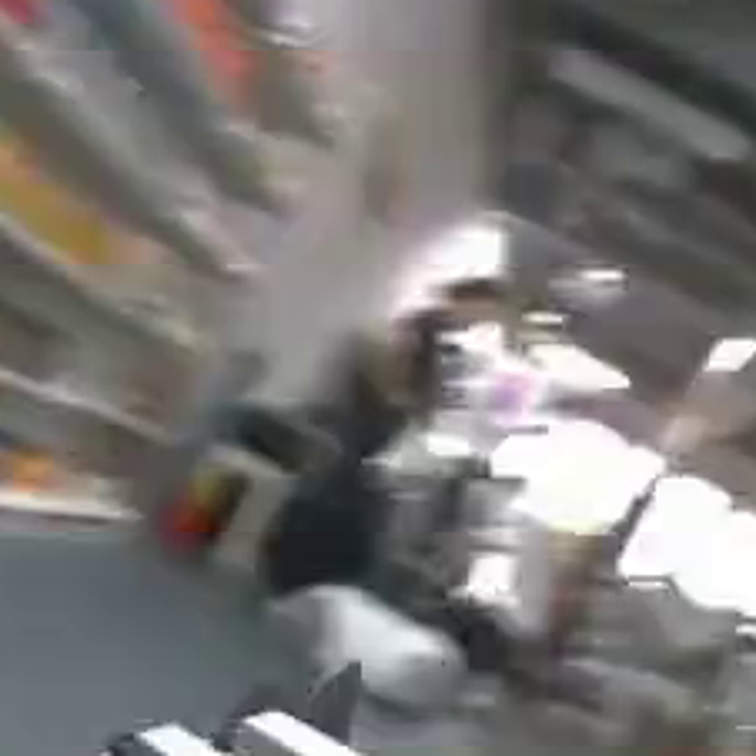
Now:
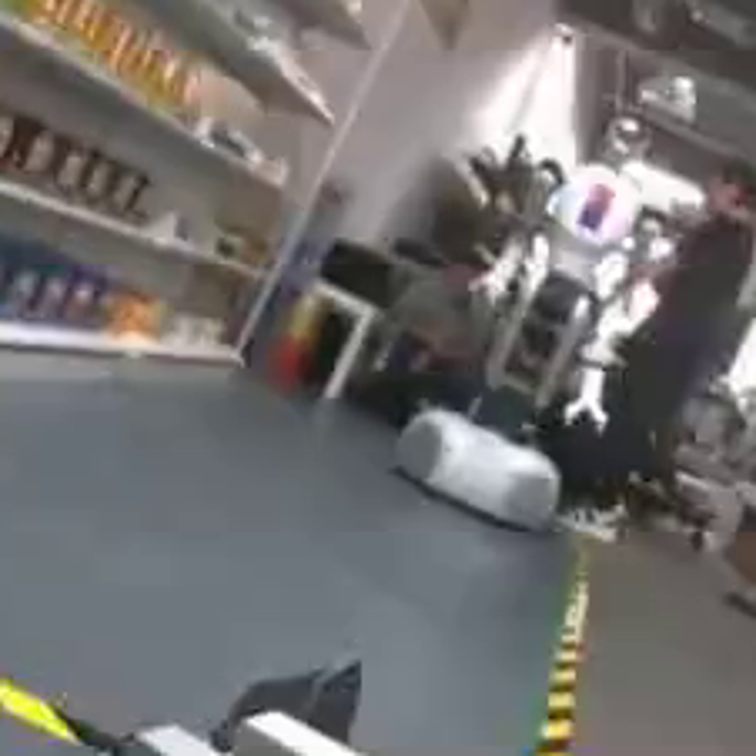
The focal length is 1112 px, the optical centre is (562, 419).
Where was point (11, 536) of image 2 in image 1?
out of view
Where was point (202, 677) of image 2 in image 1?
out of view
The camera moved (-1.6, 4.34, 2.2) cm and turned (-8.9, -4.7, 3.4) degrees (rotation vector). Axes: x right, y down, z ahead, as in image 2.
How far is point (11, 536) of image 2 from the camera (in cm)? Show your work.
Match in image 1: out of view, so can't triangulate
Estimated depth ~ 179.7 cm
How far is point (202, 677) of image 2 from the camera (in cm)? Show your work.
Match in image 1: out of view, so can't triangulate
Estimated depth ~ 157.0 cm
